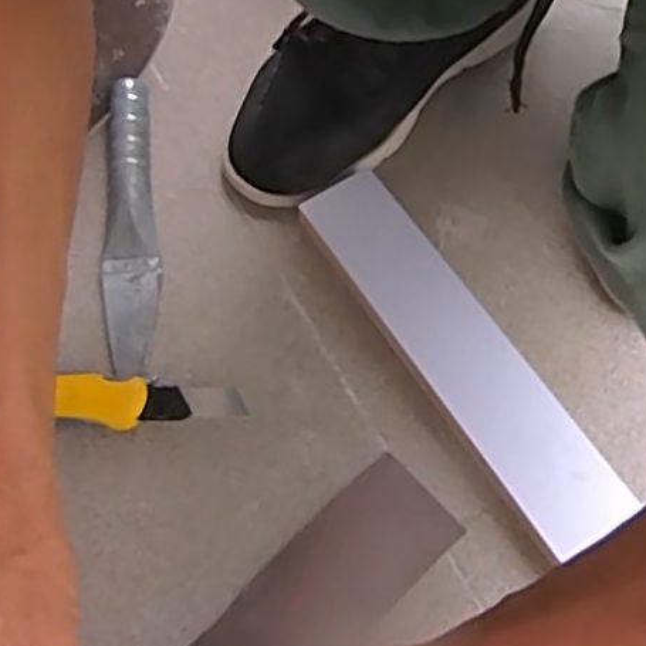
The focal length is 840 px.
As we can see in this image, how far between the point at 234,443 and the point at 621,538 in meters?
0.234

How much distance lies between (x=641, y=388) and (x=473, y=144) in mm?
184

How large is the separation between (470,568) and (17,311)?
0.267 m

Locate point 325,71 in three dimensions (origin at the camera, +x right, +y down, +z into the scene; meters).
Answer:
(0.002, -0.155, 0.515)

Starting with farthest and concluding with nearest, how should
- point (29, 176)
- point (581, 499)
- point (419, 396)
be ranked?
point (419, 396) > point (581, 499) > point (29, 176)

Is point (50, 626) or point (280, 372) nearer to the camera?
point (50, 626)

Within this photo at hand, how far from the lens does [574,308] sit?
50.9 cm

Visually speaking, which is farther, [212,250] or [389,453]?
[212,250]

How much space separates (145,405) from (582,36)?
0.395 metres

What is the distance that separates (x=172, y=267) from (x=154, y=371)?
0.068 metres

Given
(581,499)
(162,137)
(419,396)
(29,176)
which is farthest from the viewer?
(162,137)

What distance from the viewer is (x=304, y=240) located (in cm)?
52.6

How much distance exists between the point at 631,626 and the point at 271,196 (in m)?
0.332

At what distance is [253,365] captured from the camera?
1.621 ft

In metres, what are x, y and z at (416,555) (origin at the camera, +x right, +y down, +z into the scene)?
(0.049, 0.122, 0.452)

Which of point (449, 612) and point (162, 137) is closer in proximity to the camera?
point (449, 612)

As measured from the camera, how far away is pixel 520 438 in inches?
18.05

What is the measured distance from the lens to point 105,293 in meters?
0.504

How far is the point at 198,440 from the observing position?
0.476 meters

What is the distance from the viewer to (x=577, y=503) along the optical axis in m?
0.441

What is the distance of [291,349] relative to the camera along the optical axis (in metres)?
0.499

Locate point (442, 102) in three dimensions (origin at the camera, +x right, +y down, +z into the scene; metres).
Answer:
(0.079, -0.147, 0.561)

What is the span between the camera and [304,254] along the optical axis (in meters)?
0.523
